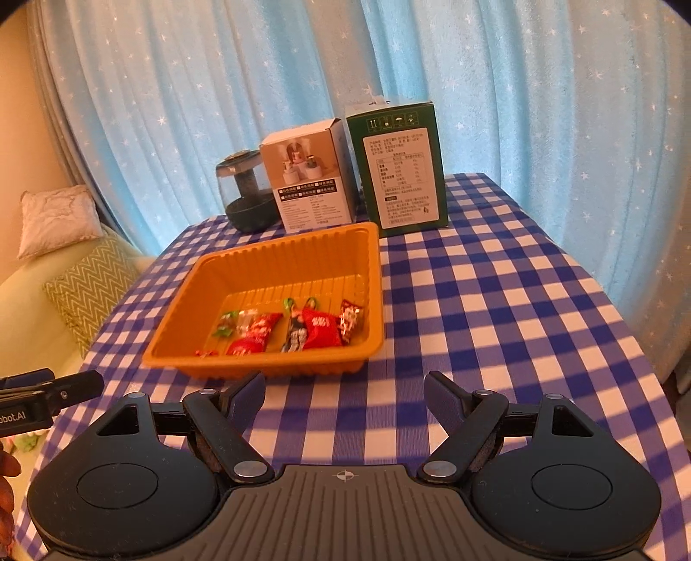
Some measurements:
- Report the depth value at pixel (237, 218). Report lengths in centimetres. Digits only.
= 64
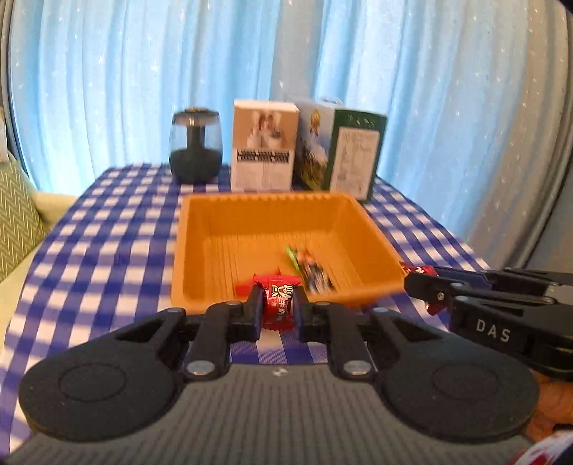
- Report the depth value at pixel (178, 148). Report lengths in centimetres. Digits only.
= 55
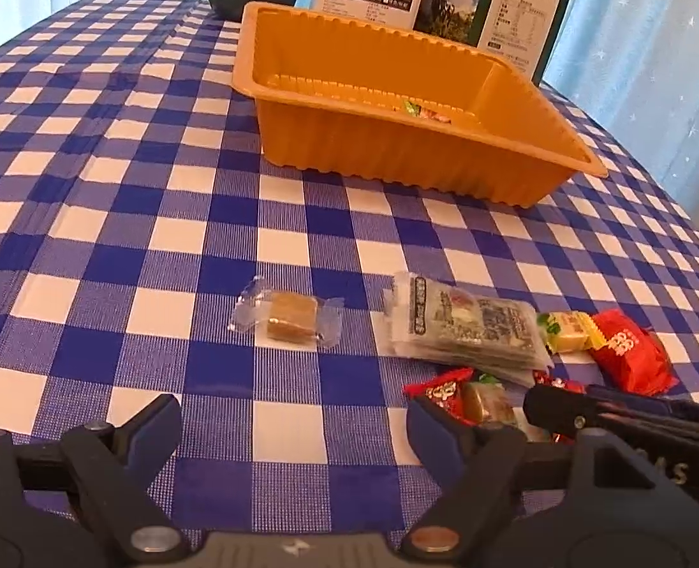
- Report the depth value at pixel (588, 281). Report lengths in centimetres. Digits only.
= 32
